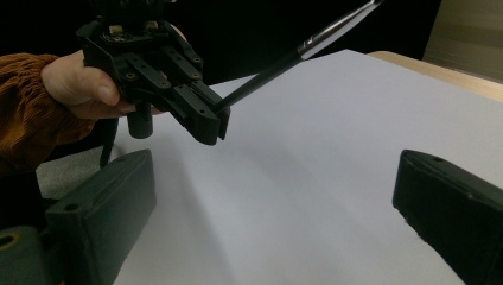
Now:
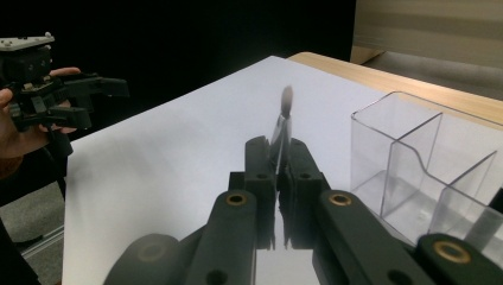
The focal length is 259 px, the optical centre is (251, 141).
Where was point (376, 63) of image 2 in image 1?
hidden
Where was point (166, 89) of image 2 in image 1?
[219, 73]
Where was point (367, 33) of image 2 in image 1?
[439, 48]
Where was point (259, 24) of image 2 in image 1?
[328, 18]
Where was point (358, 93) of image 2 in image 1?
[472, 102]
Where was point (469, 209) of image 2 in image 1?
out of view
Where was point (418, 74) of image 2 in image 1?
hidden
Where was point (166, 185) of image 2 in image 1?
[223, 172]
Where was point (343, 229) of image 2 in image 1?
on the gripper
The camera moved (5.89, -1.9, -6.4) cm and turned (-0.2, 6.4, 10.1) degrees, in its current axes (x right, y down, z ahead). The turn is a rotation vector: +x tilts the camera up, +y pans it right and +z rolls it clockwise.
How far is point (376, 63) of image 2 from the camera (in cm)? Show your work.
Same point in image 1: hidden, so can't triangulate
Depth by eye ≈ 188.0 cm
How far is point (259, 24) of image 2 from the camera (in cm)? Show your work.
Same point in image 1: (328, 18)
Lens distortion: small
Corrected for the turn = (328, 18) rotated by (0.2, -6.4, -10.1) degrees = (276, 11)
Disparity in x = 276 - 259 = 17 px
Pixels from centre = 276 - 251 = 25 px
Depth = (focal length * move right - pixels from centre * move ahead) / disparity = (259 * 5.89 - 25 * (-6.4)) / 17 = (1525.51 - (-160)) / 17 = 1685.51 / 17 = 99.1 cm
